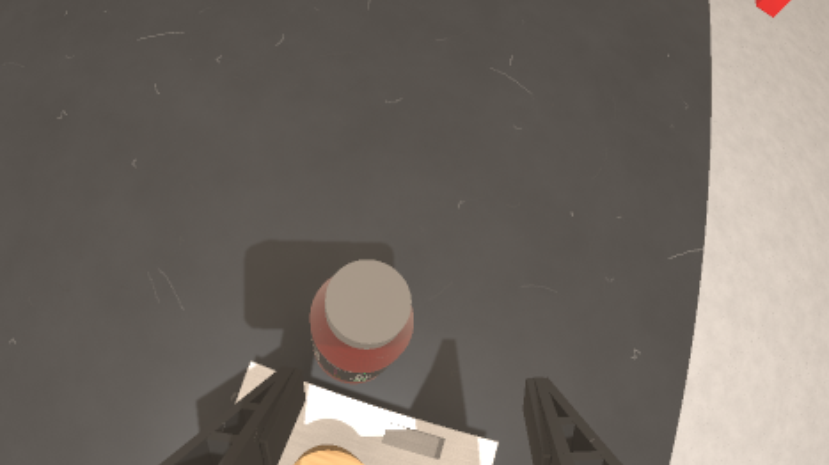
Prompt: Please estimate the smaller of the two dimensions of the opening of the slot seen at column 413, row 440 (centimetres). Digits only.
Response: 1

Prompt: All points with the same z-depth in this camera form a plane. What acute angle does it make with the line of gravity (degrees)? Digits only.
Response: 67

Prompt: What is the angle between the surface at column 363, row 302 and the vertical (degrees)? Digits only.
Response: 90

